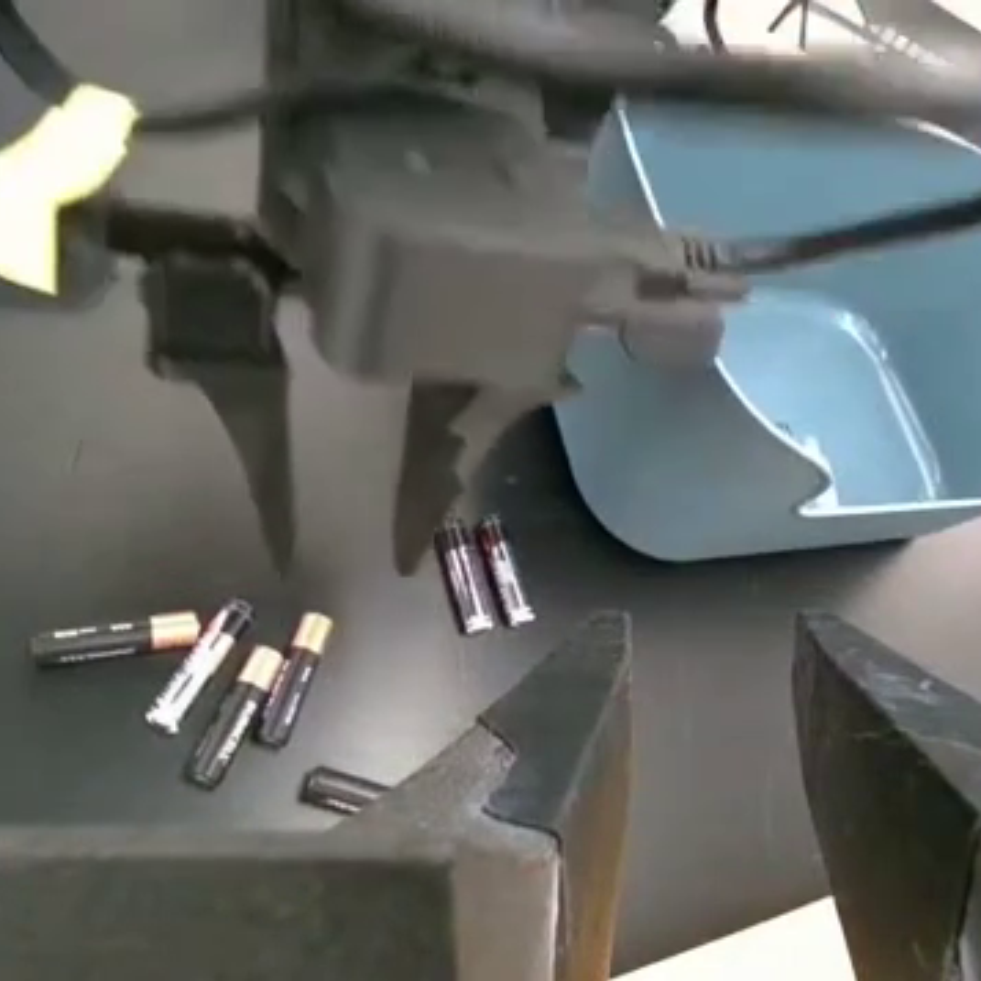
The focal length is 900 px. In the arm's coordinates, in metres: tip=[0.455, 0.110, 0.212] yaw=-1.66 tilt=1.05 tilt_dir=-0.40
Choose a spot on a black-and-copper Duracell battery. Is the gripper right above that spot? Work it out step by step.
Black-and-copper Duracell battery: pixel (221, 740)
Going straight down, the gripper lands at: (320, 919)
Error right in the picture ≈ -0.040 m
Error up in the picture ≈ 0.044 m
Picture right, in the arm's axes = (cos(yaw), sin(yaw)) = (cos(-1.66), sin(-1.66)) = (-0.089, -0.996)
Picture up, in the arm's axes = (-sin(yaw), cos(yaw)) = (0.996, -0.089)
Move = error right × picture right + error up × picture up = -0.040 × (-0.089, -0.996) + 0.044 × (0.996, -0.089) = (0.047, 0.036) m
New position = tip + move = (0.455, 0.110) + (0.047, 0.036) = (0.502, 0.146) m
Distance to move = √(0.047² + 0.036²) = 0.059 m
Lined up (within 0.02 m)? 0.059 ≥ 0.02, so no
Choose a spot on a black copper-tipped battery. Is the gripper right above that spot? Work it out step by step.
Black copper-tipped battery: pixel (295, 677)
Going straight down, the gripper lands at: (320, 919)
Error right in the picture ≈ -0.023 m
Error up in the picture ≈ 0.066 m
Picture right, in the arm's axes = (cos(yaw), sin(yaw)) = (cos(-1.66), sin(-1.66)) = (-0.089, -0.996)
Picture up, in the arm's axes = (-sin(yaw), cos(yaw)) = (0.996, -0.089)
Move = error right × picture right + error up × picture up = -0.023 × (-0.089, -0.996) + 0.066 × (0.996, -0.089) = (0.068, 0.017) m
New position = tip + move = (0.455, 0.110) + (0.068, 0.017) = (0.523, 0.127) m
Distance to move = √(0.068² + 0.017²) = 0.070 m
Lined up (within 0.02 m)? 0.070 ≥ 0.02, so no
